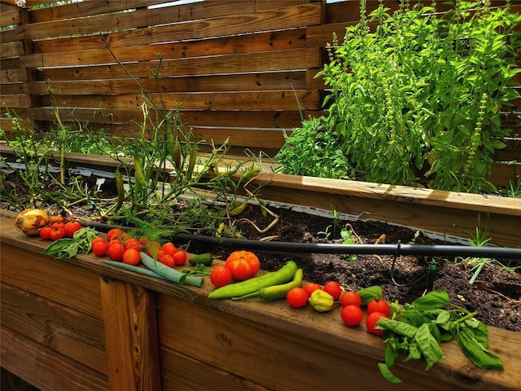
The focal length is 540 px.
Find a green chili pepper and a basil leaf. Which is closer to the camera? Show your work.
Green chili pepper: at (256, 283), depth ≈ 91.3 cm
Basil leaf: at (428, 345), depth ≈ 74.1 cm
Comparison: 74.1 < 91.3
Answer: basil leaf
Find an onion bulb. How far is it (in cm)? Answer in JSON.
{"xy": [32, 221], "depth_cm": 117.7}
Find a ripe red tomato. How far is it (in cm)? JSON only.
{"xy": [242, 265], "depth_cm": 93.7}
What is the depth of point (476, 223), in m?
1.171
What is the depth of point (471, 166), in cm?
132.7
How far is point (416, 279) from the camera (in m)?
1.070
